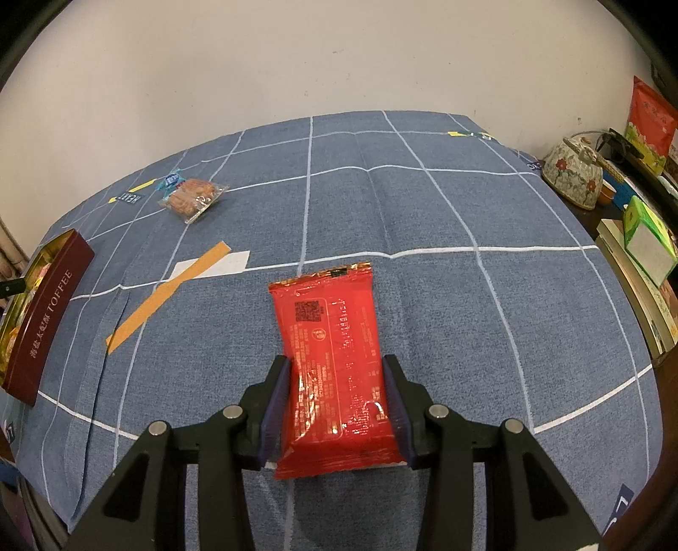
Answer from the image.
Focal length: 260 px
the spot at (394, 227) distance from viewpoint (centimeters)	19
the spot at (432, 450) distance from viewpoint (centimeters)	6
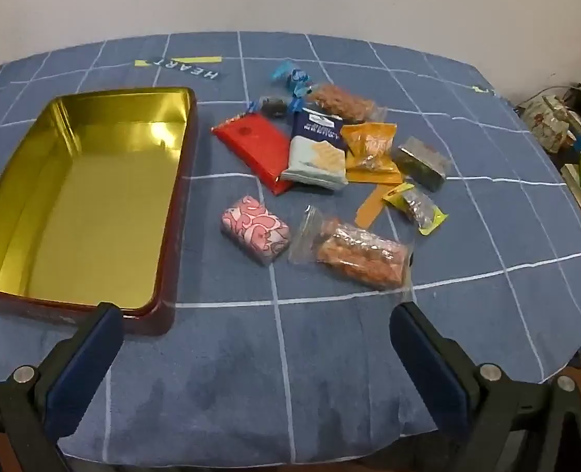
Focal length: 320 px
the spot at (14, 228) distance from viewpoint (centimeters)	21
the spot at (342, 343) distance from viewpoint (centimeters)	22
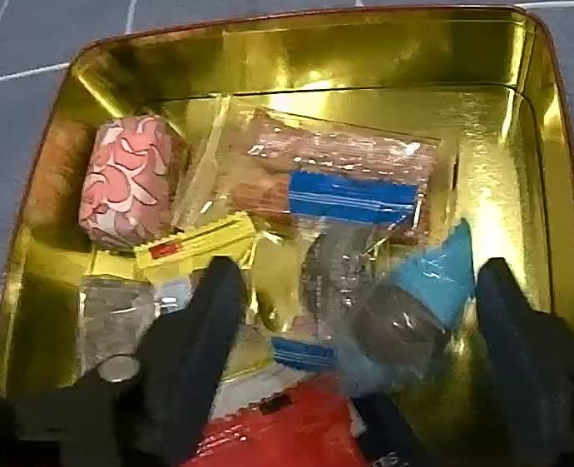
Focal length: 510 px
the spot at (135, 162) distance from viewpoint (centimeters)	18
the spot at (555, 92) distance from viewpoint (centimeters)	13
